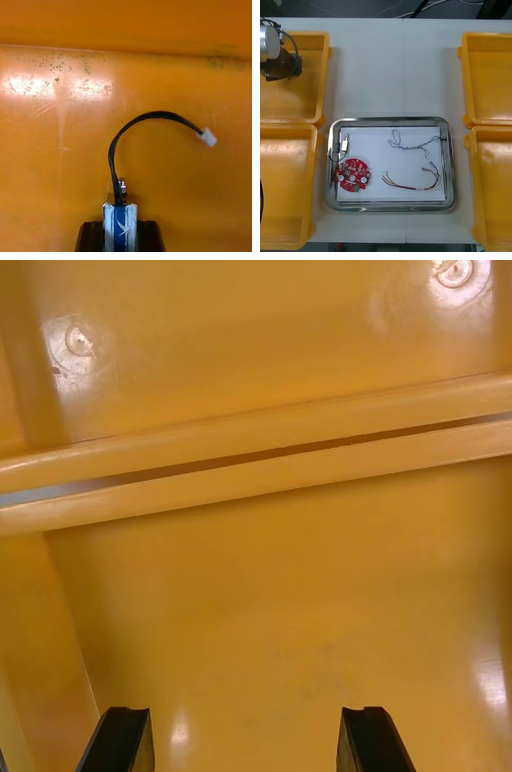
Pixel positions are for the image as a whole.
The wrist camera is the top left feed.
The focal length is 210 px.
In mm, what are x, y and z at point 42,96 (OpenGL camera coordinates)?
(-42, 14, -102)

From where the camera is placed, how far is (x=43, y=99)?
0.10 meters

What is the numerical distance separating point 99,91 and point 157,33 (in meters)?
0.04

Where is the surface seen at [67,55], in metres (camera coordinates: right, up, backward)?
(-0.029, 0.035, -0.101)

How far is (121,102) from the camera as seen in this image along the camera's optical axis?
102 millimetres

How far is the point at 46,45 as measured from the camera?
99mm

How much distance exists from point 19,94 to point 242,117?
11.1 centimetres

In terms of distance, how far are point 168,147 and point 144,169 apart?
0.02 metres

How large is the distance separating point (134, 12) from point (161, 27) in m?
0.01

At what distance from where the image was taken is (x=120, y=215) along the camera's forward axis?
9.1 cm

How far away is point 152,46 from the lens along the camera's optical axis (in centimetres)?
9.3

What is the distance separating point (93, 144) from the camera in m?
0.10

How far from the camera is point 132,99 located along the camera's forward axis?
10.2cm

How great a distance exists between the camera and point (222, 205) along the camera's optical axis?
10.3 cm
